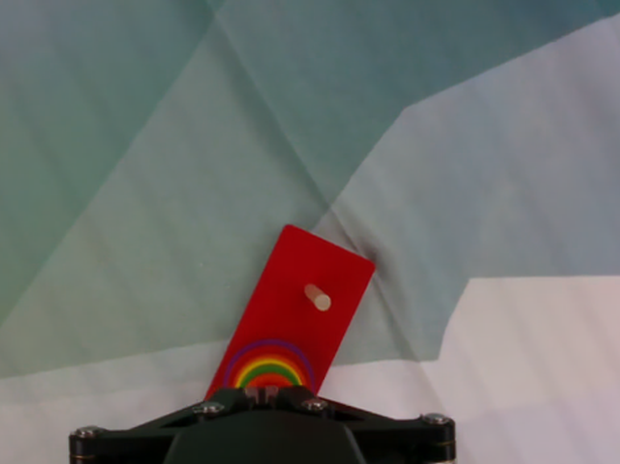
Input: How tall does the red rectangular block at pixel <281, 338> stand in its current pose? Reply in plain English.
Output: It's 5.1 centimeters tall.
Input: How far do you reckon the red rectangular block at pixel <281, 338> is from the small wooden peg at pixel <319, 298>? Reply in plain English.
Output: I'd say 7.1 centimeters.
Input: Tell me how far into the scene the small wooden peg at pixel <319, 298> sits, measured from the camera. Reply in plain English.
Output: 28.4 centimeters, roughly.
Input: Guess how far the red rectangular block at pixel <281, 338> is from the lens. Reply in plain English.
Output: It's 34.7 centimeters away.
